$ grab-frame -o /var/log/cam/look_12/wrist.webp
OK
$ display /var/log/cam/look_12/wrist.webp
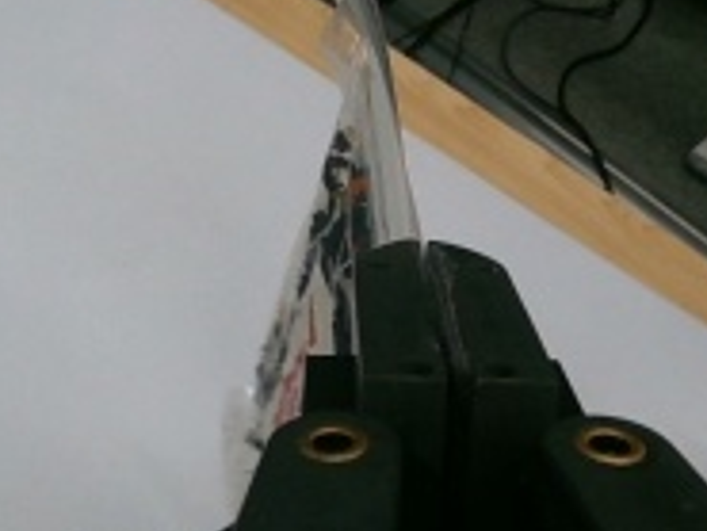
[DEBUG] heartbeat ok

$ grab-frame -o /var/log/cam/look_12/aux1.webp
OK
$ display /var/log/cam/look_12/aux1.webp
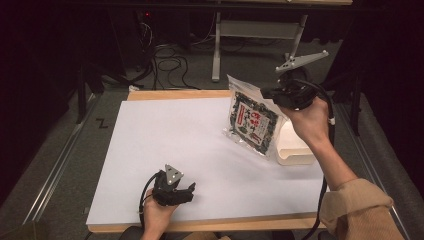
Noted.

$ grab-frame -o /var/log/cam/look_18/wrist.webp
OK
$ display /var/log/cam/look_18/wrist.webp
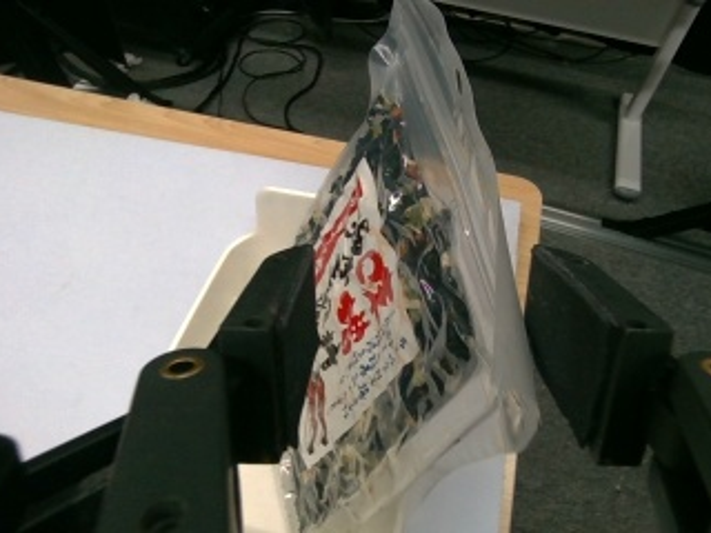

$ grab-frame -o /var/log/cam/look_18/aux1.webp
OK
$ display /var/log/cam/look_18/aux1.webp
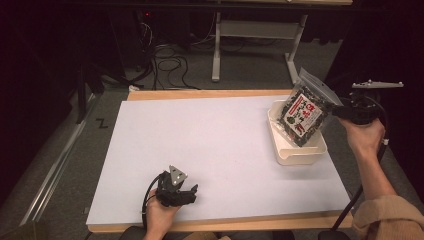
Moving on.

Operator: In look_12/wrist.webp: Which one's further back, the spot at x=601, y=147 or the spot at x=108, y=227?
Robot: The spot at x=601, y=147
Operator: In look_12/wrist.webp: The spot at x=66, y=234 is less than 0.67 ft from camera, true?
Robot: No
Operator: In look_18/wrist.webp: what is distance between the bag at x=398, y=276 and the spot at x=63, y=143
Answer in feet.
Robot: 1.4 ft
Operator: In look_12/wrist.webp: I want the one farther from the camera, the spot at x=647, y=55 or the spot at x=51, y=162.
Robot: The spot at x=647, y=55
